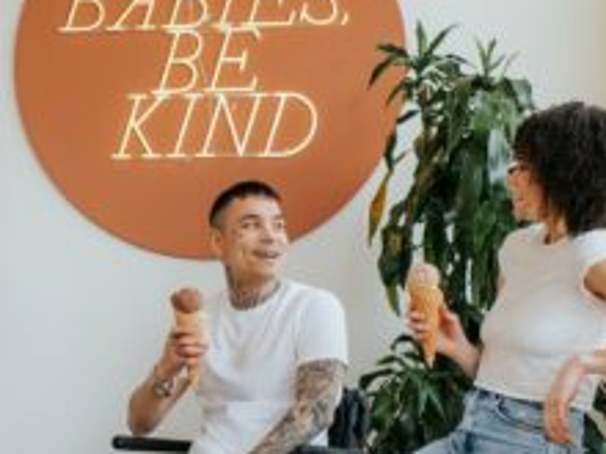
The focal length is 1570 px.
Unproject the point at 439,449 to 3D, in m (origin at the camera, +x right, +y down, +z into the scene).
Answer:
(0.28, 0.45, 3.22)

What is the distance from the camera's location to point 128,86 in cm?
473

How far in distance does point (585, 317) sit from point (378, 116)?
1817mm

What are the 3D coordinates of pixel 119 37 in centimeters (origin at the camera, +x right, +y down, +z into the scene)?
(-55, -57, 474)

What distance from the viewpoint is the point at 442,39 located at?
439cm

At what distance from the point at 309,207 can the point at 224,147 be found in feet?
1.02

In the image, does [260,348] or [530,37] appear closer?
[260,348]

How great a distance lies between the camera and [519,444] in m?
3.05

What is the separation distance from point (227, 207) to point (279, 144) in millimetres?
1289

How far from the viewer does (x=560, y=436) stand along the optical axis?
2933 millimetres

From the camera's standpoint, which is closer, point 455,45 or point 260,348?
point 260,348

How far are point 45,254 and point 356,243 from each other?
0.93 meters

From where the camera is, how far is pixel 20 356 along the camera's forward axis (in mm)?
4660

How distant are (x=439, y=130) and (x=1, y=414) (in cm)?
157

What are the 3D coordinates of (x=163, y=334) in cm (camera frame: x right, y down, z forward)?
(-41, 32, 467)

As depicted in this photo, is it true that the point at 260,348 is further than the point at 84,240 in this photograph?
No

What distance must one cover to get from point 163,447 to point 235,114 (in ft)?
5.00

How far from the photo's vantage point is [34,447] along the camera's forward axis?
4.65 metres

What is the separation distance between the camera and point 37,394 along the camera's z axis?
183 inches

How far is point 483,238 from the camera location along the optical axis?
398cm

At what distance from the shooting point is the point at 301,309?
3381 millimetres
